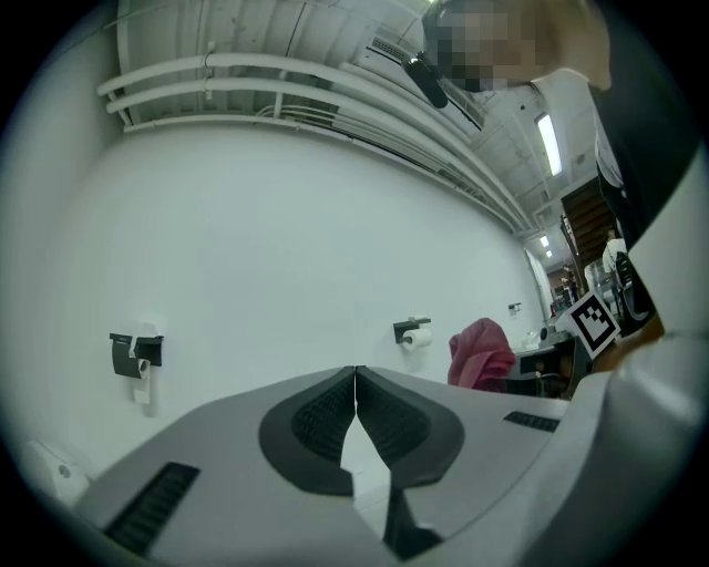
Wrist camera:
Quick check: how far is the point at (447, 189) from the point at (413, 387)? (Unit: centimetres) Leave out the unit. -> 234.5
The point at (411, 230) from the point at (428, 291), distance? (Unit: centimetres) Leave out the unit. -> 43.9
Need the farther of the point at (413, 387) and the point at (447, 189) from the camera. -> point at (447, 189)
